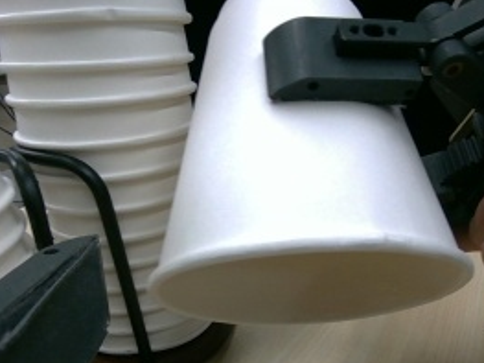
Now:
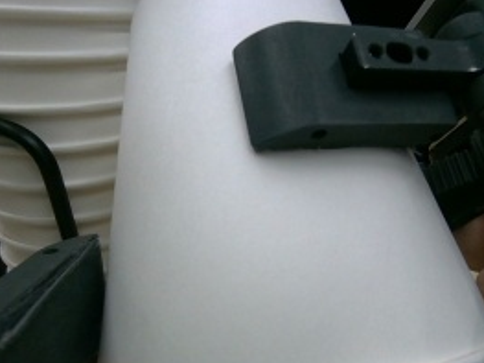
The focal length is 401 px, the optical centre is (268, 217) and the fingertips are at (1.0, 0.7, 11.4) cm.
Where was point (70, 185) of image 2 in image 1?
[120, 209]
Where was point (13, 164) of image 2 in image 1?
[73, 193]
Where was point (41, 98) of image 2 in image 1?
[97, 136]
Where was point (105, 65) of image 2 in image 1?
[149, 105]
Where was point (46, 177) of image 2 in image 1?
[99, 203]
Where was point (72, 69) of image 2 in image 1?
[123, 110]
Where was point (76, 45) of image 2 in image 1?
[124, 89]
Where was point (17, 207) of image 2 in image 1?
[76, 229]
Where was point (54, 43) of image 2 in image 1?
[106, 89]
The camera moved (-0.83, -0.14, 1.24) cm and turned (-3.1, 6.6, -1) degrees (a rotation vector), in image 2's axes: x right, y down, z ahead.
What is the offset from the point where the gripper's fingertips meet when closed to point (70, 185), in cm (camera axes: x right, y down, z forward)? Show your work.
In image 1: (120, 209)
Lens distortion: small
Corrected for the turn = (120, 209) rotated by (3.1, -6.6, 1) degrees = (65, 183)
Disparity in x = 65 − 70 = -5 px, too small to triangulate
Depth by eye ≈ 15.2 cm
Right of the camera = (x − centre x) × depth / focal length = (70 − 268) × 15.2 / 401 = -7.5 cm
Down from the camera = (y − centre y) × depth / focal length = (185 − 217) × 15.2 / 401 = -1.2 cm
Offset = (right, down, depth) − fingertips = (-7.5, -1.2, 15.2) − (1.0, 0.7, 11.4) = (-8.5, -1.9, 3.8) cm
Between the fingers? no
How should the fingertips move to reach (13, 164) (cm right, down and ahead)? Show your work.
In image 1: (73, 193)
Lens distortion: small
Corrected for the turn = (73, 193) rotated by (3.1, -6.6, 1) degrees = (12, 165)
Disparity in x = 12 − 13 = -1 px, too small to triangulate
Depth by eye ≈ 14.7 cm
Right of the camera = (x − centre x) × depth / focal length = (13 − 268) × 14.7 / 401 = -9.3 cm
Down from the camera = (y − centre y) × depth / focal length = (164 − 217) × 14.7 / 401 = -1.9 cm
Offset = (right, down, depth) − fingertips = (-9.3, -1.9, 14.7) − (1.0, 0.7, 11.4) = (-10.3, -2.6, 3.3) cm
Between the fingers? no
